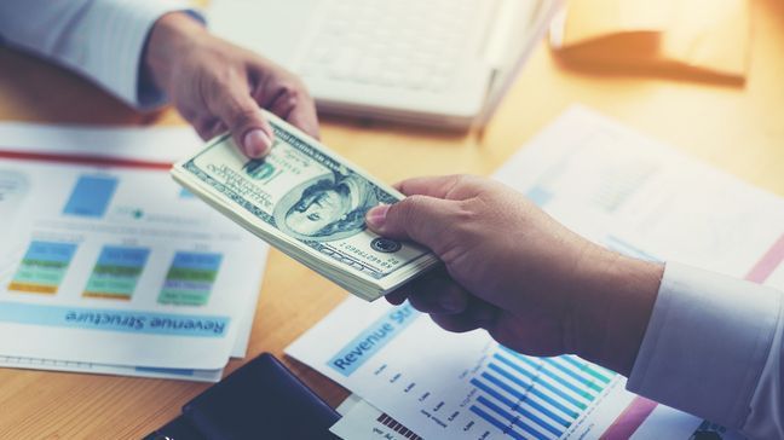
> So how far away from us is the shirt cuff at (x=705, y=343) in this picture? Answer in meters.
0.650
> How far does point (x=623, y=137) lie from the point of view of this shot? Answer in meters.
0.847
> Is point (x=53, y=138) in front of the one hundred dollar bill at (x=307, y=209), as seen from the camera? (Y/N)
N
